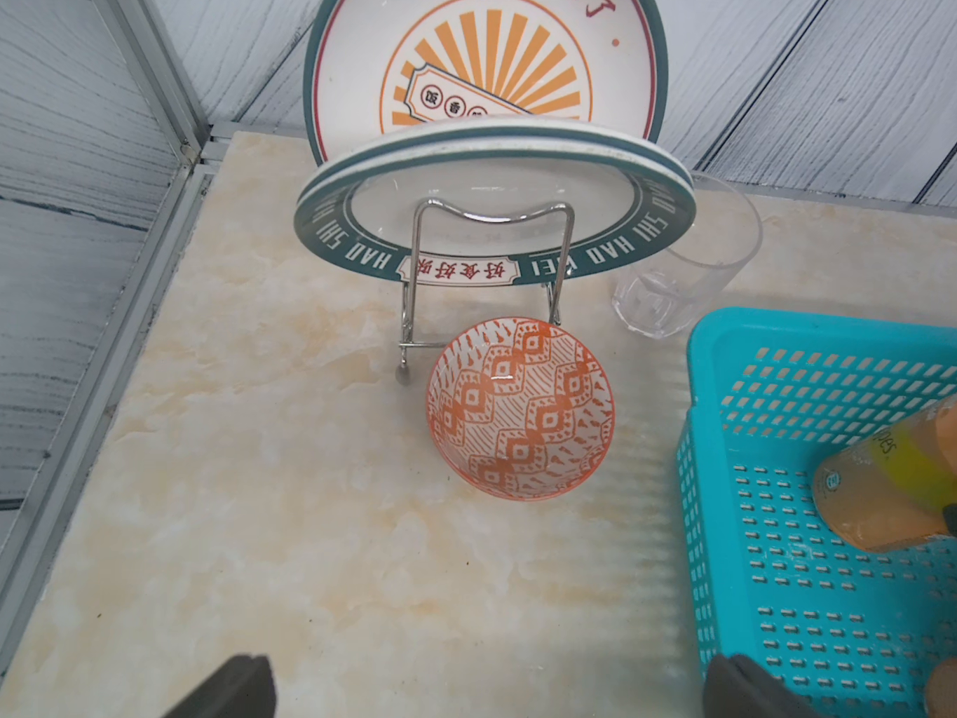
### Advance the TCP 20 centimeters along its approach direction: would it remain short of the basket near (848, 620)?
No.

### Would you say the basket is left or right of the gripper?
Right.

### What is the distance that the fingertips are from the orange patterned bowl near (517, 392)?
Around 24.6 centimeters.

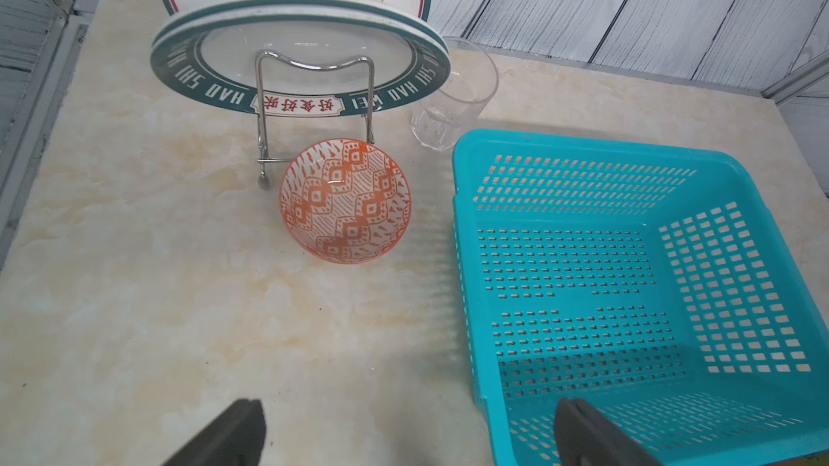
### Advance the TCP 10 centimeters along its approach direction: would it remain short of the patterned bowl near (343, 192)?
Yes.

### Would you say the patterned bowl is left or right of the gripper?
Left.

### What is the distance that the fingertips are from the teal basket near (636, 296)?
Around 40.1 centimeters.

